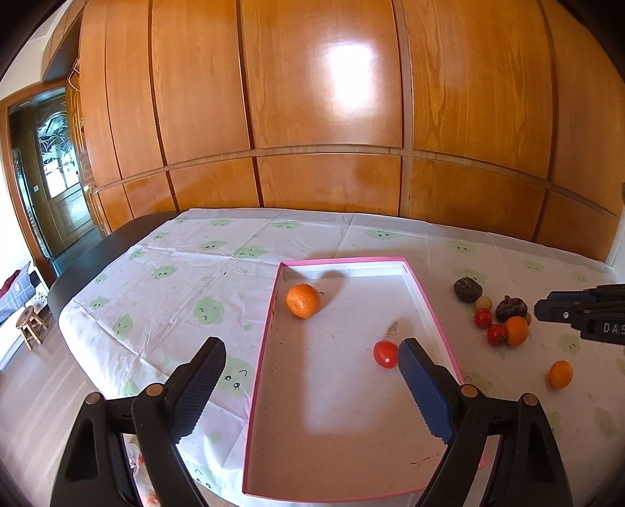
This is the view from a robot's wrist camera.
The estimated depth of the spot at pixel x=455, y=156 from the camera is 0.439 m.
The image puts the spot at pixel x=281, y=315 at a depth of 0.297 m.
In terms of distance to the camera, between the spot at pixel x=326, y=397 and the spot at pixel x=391, y=431 the larger belongs to the spot at pixel x=326, y=397.
The spot at pixel x=152, y=297 has a depth from the camera of 0.355 m.
Between the spot at pixel x=190, y=386 and the spot at pixel x=255, y=458, the one closer to the camera is the spot at pixel x=190, y=386.
